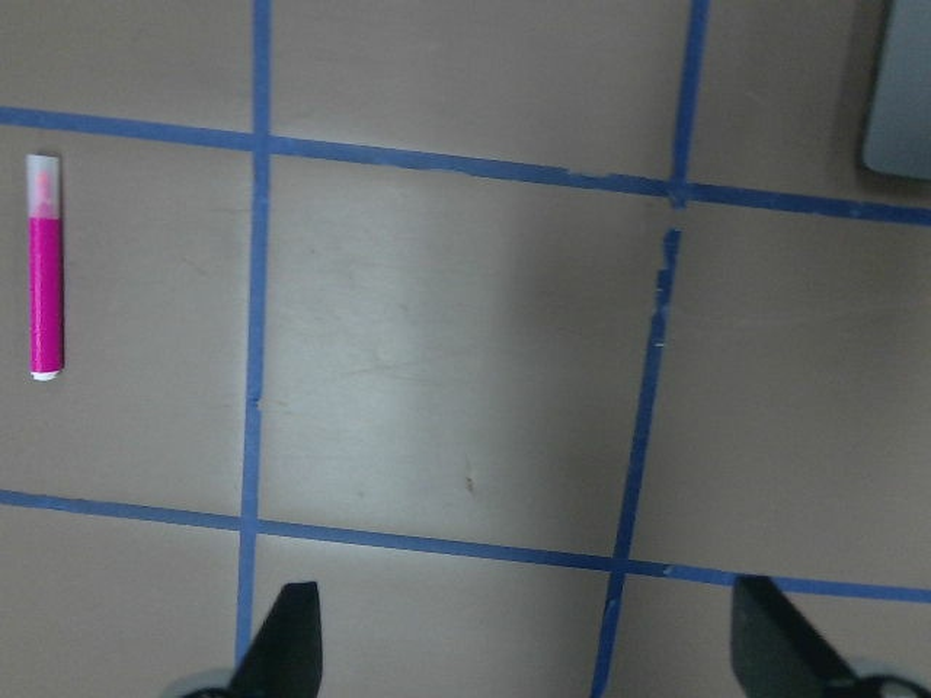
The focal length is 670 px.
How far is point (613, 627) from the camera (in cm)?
43.6
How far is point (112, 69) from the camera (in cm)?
36.1
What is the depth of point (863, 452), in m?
0.411
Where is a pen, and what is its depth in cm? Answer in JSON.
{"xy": [44, 265], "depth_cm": 37.9}
